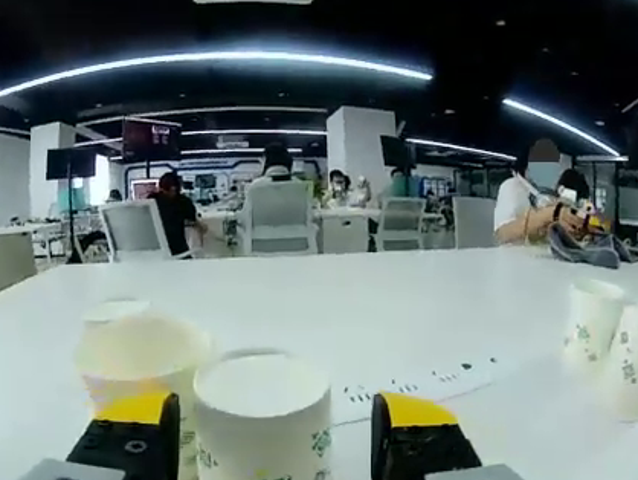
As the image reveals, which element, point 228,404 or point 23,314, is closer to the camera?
point 228,404

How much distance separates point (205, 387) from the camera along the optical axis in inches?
3.90

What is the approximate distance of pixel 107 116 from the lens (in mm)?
4564

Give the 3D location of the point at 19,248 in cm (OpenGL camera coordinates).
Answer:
(-308.0, -5.4, -227.4)

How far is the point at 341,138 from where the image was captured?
17.576 ft

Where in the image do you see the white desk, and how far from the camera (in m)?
(438,311), 0.411 m

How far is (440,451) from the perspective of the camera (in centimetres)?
6.8

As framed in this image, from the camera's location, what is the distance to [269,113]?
5.272 meters

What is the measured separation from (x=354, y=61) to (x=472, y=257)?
352.7 cm

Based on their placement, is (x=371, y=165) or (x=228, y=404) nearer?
(x=228, y=404)

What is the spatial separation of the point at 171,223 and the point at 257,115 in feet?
12.590

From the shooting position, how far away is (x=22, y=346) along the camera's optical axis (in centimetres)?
23.3

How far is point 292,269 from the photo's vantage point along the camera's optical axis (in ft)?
2.144

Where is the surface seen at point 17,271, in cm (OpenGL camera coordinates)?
(-307.9, -29.6, -223.7)

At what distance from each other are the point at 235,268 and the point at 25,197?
20.577 feet

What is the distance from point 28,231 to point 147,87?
2954mm

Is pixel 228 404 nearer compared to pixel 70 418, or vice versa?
pixel 228 404

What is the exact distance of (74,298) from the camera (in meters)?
0.409
